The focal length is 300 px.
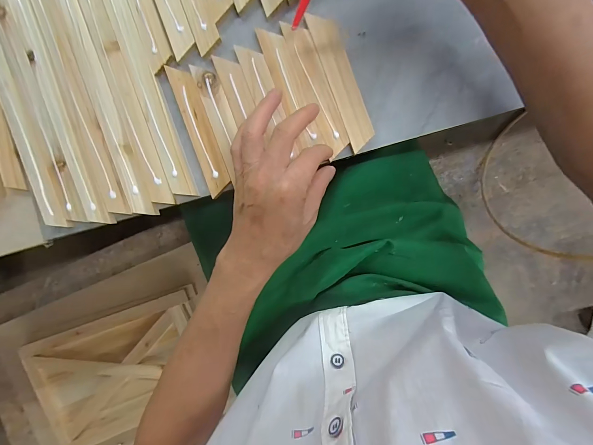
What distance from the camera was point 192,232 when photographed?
0.467 m

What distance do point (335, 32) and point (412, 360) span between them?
0.974ft

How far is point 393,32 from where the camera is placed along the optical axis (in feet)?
0.955

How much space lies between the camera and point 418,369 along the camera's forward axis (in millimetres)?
197

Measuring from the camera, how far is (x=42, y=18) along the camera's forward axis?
1.042ft

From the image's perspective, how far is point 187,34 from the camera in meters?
0.305

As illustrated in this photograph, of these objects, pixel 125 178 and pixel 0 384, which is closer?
pixel 125 178

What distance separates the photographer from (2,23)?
32.1cm

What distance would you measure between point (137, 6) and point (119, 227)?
1.062 metres

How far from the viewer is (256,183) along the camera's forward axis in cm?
24.4

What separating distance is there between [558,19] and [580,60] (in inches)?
1.21

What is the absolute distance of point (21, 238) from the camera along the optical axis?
1.149 ft

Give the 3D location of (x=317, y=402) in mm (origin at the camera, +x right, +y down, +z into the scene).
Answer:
(16, 142, 235)

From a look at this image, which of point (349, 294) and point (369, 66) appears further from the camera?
point (349, 294)

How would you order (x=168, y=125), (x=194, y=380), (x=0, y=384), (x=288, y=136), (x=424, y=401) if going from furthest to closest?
(x=0, y=384)
(x=168, y=125)
(x=194, y=380)
(x=288, y=136)
(x=424, y=401)

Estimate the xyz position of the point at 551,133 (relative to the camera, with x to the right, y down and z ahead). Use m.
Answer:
(0.198, -0.069, 0.230)

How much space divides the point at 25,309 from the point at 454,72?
0.891m

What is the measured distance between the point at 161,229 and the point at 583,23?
2.062 ft

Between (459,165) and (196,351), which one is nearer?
(196,351)

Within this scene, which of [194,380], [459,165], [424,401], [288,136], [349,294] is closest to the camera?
[424,401]

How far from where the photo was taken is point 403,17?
0.288 metres

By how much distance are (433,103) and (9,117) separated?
0.457 m

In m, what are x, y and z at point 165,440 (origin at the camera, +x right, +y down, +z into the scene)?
(-0.114, 0.191, 0.260)
